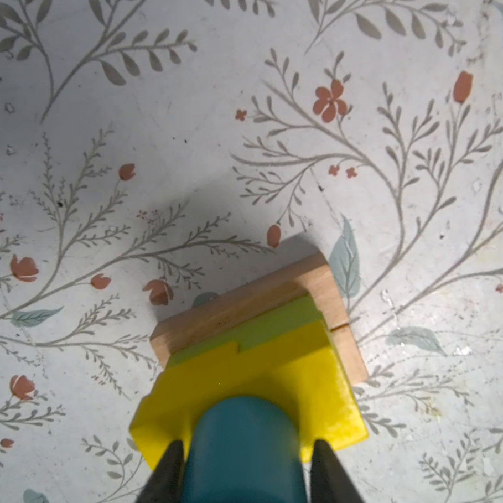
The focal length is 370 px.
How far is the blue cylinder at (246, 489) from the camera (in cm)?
7.9
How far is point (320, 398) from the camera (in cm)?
10.0
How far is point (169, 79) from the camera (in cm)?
13.6
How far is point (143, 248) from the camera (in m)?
0.152
